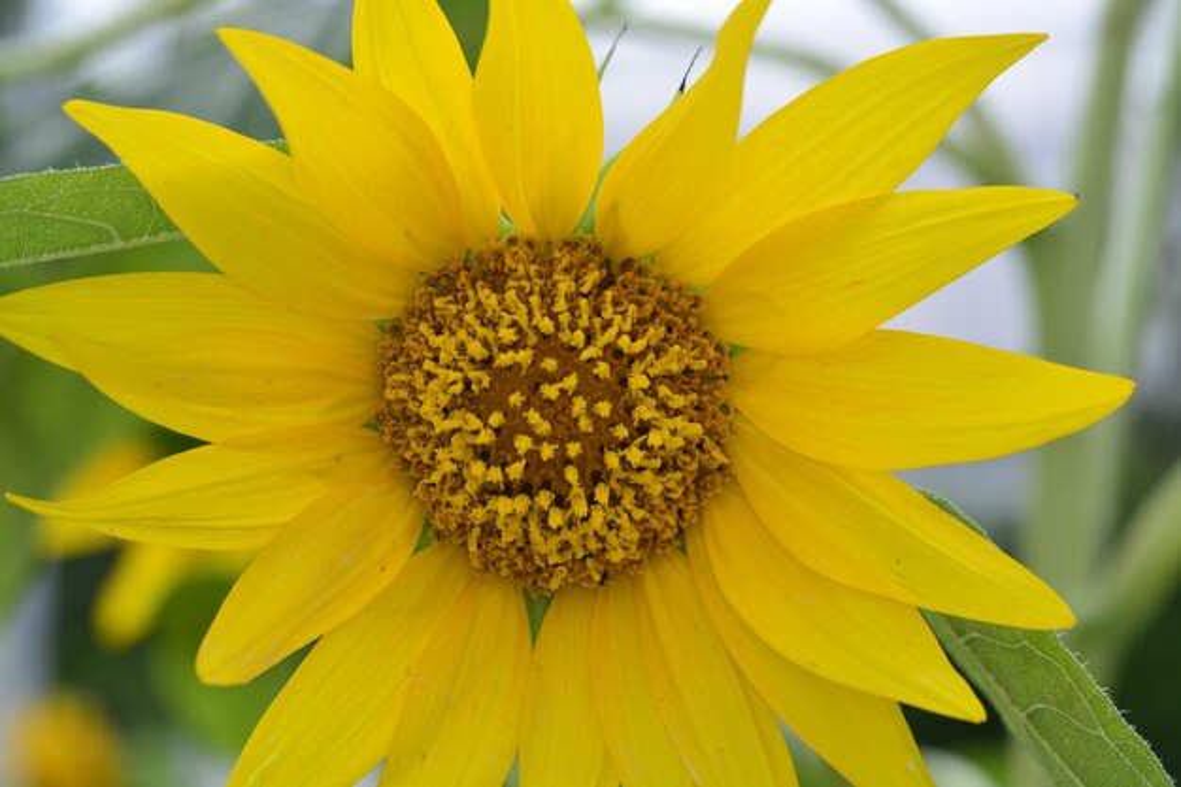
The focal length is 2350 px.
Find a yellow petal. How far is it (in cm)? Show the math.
Pixel: (917, 402)
Opposite edges: (736, 399), (1125, 399)
Size in pixels = 1125 − 736 = 389 px
Physical size ≈ 4.8 cm
Distance from the camera = focal length × physical size ÷ size in pixels = 2350 × 4.8 ÷ 389 = 29.0 cm
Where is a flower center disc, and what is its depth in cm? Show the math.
Pixel: (555, 410)
Opposite edges: (423, 285), (683, 527)
Size in pixels = √((683 − 423)² + (527 − 285)²) = 355 px
Physical size ≈ 4.7 cm
Distance from the camera = focal length × physical size ÷ size in pixels = 2350 × 4.7 ÷ 355 = 31.1 cm
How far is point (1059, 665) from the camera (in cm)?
28.9
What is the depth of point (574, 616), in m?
0.314
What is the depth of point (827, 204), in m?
0.285
